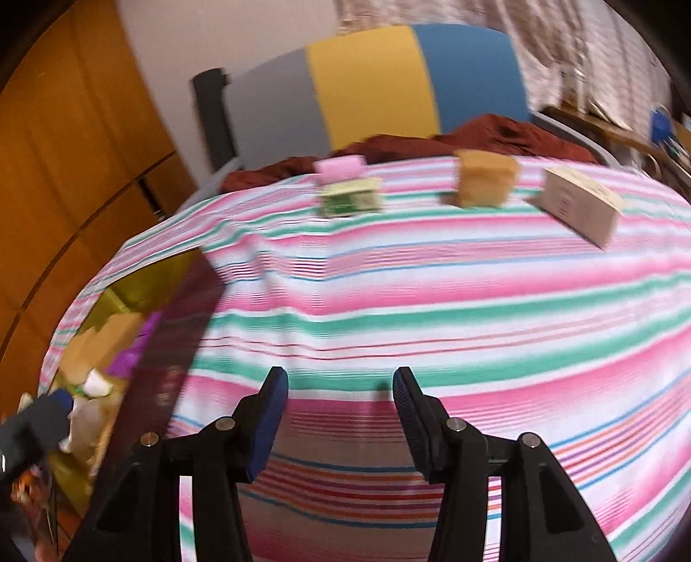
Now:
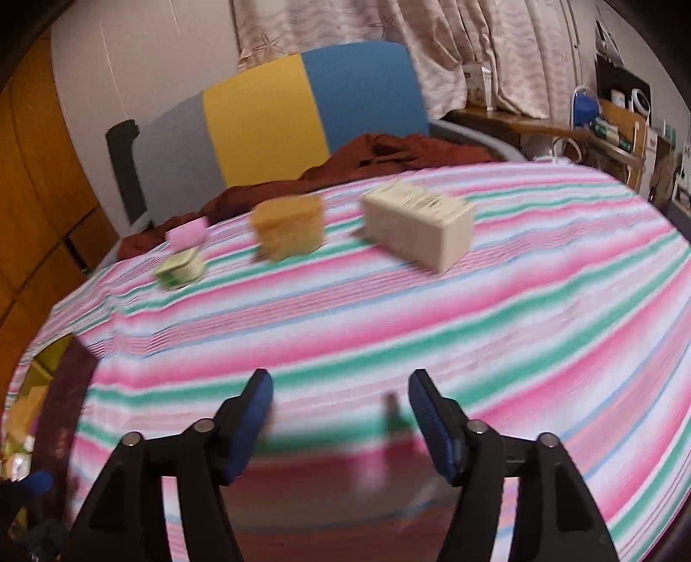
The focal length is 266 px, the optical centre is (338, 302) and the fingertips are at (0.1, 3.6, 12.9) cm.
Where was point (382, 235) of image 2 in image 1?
[558, 207]
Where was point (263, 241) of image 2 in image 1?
[461, 187]
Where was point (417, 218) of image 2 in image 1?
[596, 199]
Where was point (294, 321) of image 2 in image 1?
[513, 261]
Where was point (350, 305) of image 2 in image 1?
[554, 257]
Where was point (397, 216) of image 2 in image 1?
[580, 193]
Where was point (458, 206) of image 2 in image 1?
[617, 198]
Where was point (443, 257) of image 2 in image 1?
[608, 235]
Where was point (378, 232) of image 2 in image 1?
[556, 203]
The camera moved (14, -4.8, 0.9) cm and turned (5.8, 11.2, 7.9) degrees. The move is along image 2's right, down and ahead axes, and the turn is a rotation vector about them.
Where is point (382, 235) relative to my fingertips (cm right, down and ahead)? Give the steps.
Match in image 1: (558, 207)
Lens distortion: too large to triangulate
Depth by eye ~ 24.7 cm
Right of the camera ~ 4.2 cm
Down from the camera ~ -6.4 cm
From the fingertips = (right, down, depth) - fingertips = (4.2, -6.4, 24.7) - (0.1, 3.6, 12.9) = (4.1, -10.0, 11.8) cm
Would closing now pinch that exact spot? no
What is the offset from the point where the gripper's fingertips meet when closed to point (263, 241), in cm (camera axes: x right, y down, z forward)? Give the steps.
Match in image 1: (461, 187)
Lens distortion: too large to triangulate
Depth by eye ~ 25.1 cm
Right of the camera ~ -7.5 cm
Down from the camera ~ -6.0 cm
From the fingertips = (right, down, depth) - fingertips = (-7.5, -6.0, 25.1) - (0.1, 3.6, 12.9) = (-7.6, -9.6, 12.2) cm
Would closing now pinch that exact spot? no
